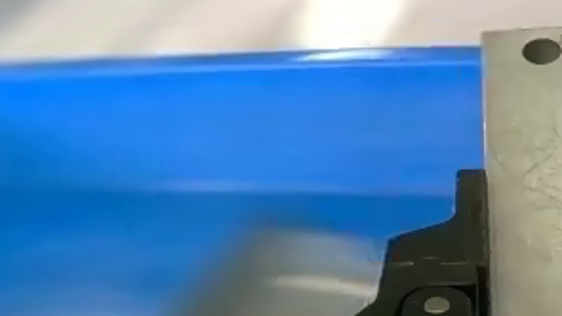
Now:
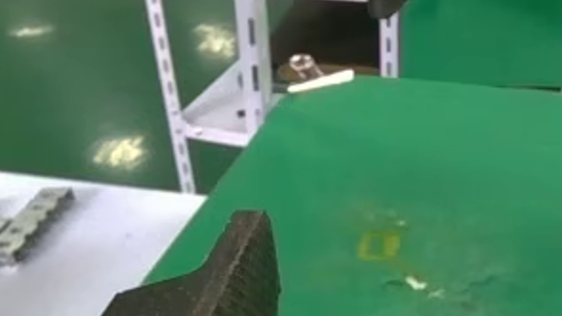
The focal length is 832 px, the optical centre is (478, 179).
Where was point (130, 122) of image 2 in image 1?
hidden
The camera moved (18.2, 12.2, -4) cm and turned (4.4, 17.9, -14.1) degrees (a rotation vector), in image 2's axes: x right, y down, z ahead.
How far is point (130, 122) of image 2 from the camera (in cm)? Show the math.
Match in image 1: hidden, so can't triangulate
Estimated depth ≈ 240.2 cm
